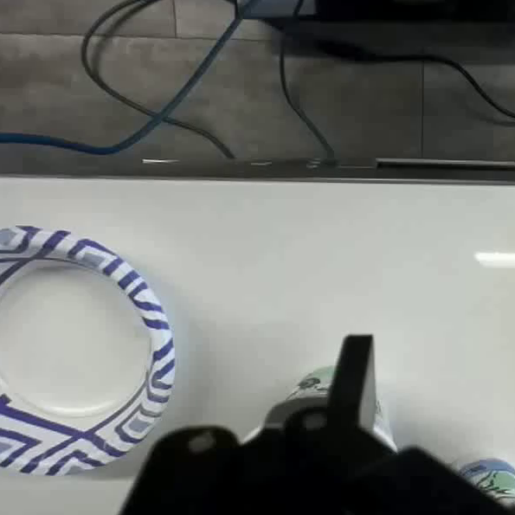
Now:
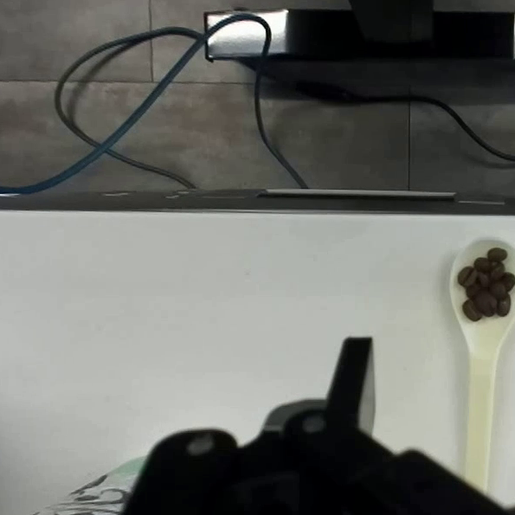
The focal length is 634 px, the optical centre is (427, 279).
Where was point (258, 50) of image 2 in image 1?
[289, 11]
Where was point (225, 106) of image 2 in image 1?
[247, 63]
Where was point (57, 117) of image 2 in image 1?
[83, 71]
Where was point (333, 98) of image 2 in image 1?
[351, 56]
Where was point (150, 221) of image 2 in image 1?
[330, 190]
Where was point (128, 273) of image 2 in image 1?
[312, 231]
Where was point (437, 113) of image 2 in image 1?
[450, 73]
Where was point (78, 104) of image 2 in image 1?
[102, 58]
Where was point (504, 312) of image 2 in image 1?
out of view
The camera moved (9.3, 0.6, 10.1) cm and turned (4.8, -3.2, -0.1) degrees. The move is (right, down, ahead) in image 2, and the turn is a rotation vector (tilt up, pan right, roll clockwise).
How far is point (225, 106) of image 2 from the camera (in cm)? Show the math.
In image 1: (247, 63)
Lens distortion: small
Corrected for the turn = (247, 63) rotated by (-4.8, 3.2, 0.1) degrees = (289, 123)
Shift in x = 289 − 225 = 64 px
Pixels from centre = 289 − 427 = -138 px
Depth = (focal length × move right − pixels from centre × move ahead) / shift = (634 × 9.3 − (-138) × 10.1) / 64 = (5896.2 − (-1393.8)) / 64 = 7290 / 64 = 113.9 cm
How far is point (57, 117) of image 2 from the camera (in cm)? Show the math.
In image 1: (83, 71)
Lens distortion: small
Corrected for the turn = (83, 71) rotated by (-4.8, 3.2, 0.1) degrees = (135, 133)
Shift in x = 135 − 57 = 78 px
Pixels from centre = 135 − 427 = -292 px
Depth = (focal length × move right − pixels from centre × move ahead) / shift = (634 × 9.3 − (-292) × 10.1) / 78 = (5896.2 − (-2949.2)) / 78 = 8845.4 / 78 = 113.4 cm
